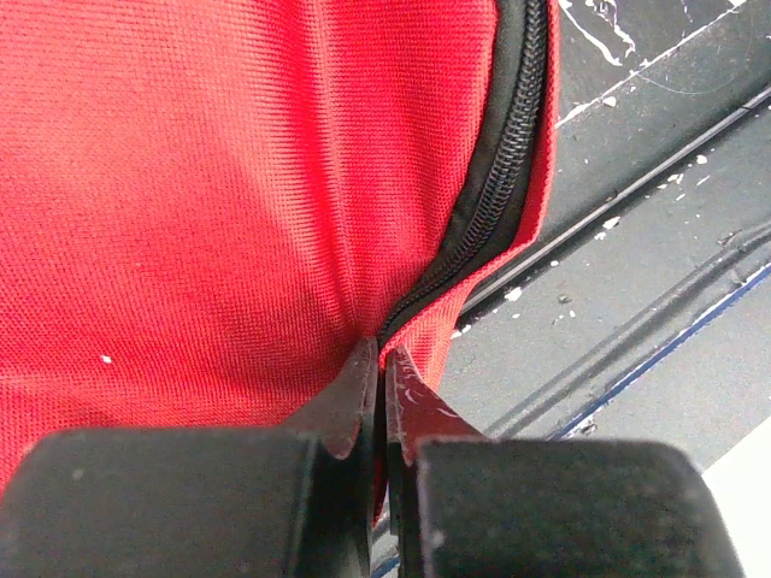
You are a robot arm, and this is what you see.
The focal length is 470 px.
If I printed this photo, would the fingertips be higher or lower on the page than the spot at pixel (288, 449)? In the photo, the fingertips appear higher than the spot at pixel (288, 449).
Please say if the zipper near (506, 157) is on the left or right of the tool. I'm going with right.
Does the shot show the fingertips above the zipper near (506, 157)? No.
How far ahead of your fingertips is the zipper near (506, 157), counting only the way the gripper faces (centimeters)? 4.4 cm along the approach axis.
